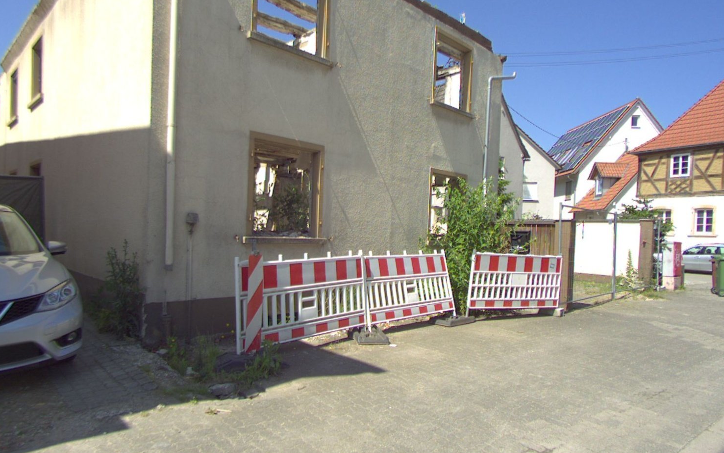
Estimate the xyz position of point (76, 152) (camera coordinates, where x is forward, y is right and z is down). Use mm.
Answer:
(7418, -4552, -1135)

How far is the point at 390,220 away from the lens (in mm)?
8448

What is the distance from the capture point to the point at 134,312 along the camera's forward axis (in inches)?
210

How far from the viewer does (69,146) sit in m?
7.73

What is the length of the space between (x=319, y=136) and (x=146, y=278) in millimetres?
3182

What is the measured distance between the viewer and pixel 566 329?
7931 millimetres

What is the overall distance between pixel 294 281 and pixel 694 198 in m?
28.7

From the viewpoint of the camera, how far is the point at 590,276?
15.8 m

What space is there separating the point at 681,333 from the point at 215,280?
287 inches

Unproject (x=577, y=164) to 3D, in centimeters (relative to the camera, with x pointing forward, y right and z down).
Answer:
(4143, 1739, -485)

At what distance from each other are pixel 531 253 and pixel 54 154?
942 centimetres

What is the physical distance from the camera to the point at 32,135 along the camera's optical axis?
992cm

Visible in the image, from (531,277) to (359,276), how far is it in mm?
5160

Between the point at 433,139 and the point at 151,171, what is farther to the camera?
the point at 433,139

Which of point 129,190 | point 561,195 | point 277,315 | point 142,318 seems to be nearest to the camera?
point 142,318

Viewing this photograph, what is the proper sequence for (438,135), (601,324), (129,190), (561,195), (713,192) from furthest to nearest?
1. (561,195)
2. (713,192)
3. (438,135)
4. (601,324)
5. (129,190)

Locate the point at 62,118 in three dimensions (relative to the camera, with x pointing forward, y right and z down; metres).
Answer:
(8.09, -5.21, -1.82)

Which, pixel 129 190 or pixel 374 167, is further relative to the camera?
pixel 374 167

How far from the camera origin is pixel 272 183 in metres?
10.6

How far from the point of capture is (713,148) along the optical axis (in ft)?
88.8

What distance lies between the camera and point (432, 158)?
936cm

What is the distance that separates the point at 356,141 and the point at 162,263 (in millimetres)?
3665

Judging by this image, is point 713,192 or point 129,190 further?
point 713,192
